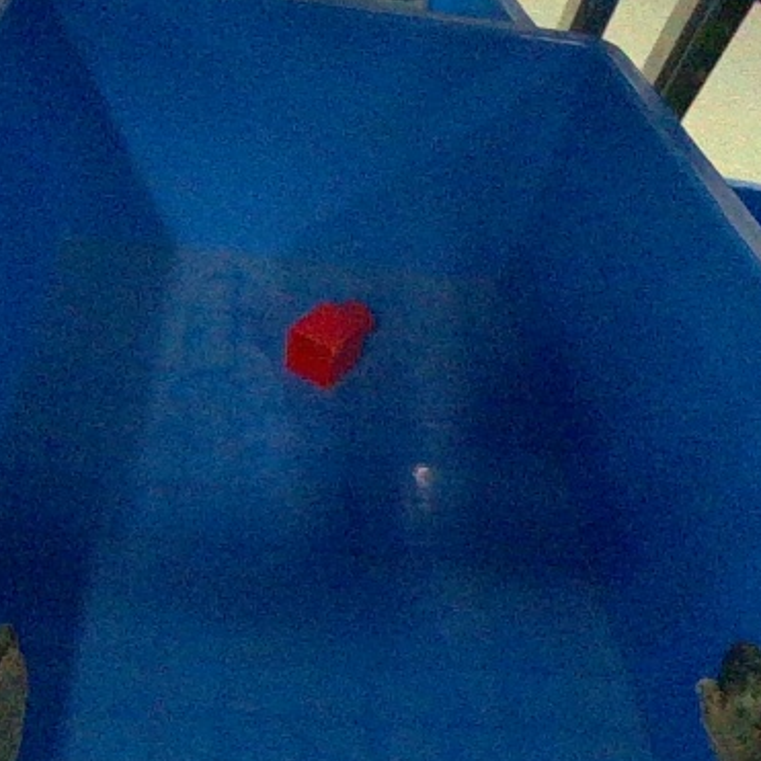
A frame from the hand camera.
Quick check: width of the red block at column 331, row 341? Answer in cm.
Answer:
The span of the red block at column 331, row 341 from edge to edge is 4.8 centimetres.
